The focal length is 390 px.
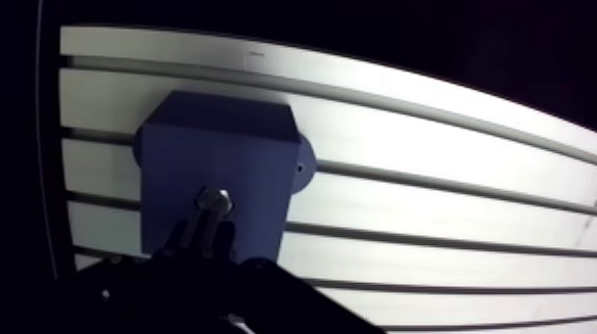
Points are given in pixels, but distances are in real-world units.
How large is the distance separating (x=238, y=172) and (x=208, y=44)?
3.59 inches

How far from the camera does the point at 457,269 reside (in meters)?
0.313

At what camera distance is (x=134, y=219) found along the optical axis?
267mm

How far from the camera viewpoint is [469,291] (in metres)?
0.332

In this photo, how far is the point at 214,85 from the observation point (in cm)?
23.6

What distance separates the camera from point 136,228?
0.884 feet

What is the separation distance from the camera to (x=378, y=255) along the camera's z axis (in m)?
0.299

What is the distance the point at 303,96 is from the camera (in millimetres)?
244

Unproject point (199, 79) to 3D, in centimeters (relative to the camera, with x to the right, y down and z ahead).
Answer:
(-6.1, -5.5, 23.6)

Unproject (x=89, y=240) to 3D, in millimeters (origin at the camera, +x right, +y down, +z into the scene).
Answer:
(-162, 56, 270)

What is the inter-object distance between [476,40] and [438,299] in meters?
0.225

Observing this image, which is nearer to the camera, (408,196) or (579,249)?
(408,196)

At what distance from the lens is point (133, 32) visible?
21.6 cm

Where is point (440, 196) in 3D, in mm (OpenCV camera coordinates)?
(107, 21, 282)

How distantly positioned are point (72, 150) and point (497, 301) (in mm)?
400

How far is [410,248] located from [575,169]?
6.74 inches

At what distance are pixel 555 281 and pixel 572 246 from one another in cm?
4.5

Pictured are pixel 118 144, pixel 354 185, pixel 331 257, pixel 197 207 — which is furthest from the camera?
pixel 331 257

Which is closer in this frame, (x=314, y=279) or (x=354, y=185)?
(x=354, y=185)

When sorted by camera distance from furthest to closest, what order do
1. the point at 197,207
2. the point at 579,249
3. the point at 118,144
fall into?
the point at 579,249 → the point at 118,144 → the point at 197,207

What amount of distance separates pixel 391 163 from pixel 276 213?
0.108 metres

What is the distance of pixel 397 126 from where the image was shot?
25.7 centimetres
